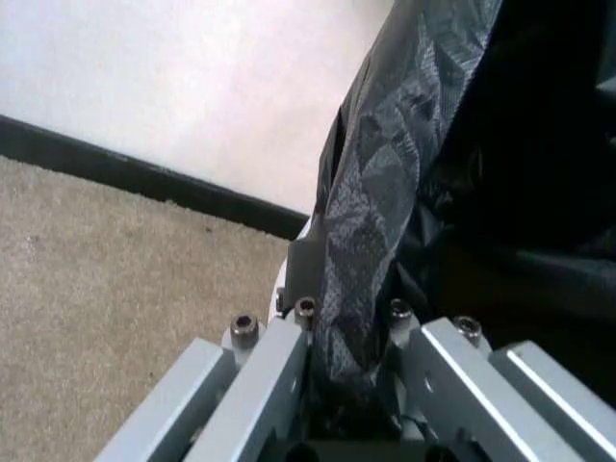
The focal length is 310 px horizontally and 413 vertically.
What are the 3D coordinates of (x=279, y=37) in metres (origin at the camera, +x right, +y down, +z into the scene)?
(-0.040, -0.204, 0.435)

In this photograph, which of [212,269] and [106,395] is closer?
[106,395]

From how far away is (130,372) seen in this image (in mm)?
379

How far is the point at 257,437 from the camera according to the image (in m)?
0.064

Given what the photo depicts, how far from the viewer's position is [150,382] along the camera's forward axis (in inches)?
15.04

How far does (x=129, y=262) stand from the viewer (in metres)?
0.463

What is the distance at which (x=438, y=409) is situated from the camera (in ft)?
0.258

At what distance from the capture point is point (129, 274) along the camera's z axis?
452mm

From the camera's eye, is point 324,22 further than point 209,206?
No

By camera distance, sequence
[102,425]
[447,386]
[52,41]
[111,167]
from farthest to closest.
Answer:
[111,167] → [52,41] → [102,425] → [447,386]

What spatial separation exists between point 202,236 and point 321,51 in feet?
0.984

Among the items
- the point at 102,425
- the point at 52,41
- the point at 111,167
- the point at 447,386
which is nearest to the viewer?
the point at 447,386

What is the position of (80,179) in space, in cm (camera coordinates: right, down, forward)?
(-37.7, -6.5, 51.2)

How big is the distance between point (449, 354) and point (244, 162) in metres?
0.491

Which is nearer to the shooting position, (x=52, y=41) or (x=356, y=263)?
(x=356, y=263)

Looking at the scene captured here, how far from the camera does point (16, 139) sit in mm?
477

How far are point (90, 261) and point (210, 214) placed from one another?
19.3 cm

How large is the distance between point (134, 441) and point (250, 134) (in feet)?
1.557

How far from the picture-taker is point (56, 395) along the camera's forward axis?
340 millimetres

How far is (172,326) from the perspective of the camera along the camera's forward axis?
0.433 meters

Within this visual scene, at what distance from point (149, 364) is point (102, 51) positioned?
32.8cm

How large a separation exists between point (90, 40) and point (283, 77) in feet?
0.871

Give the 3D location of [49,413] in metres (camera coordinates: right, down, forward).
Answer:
(-0.276, 0.145, 0.329)
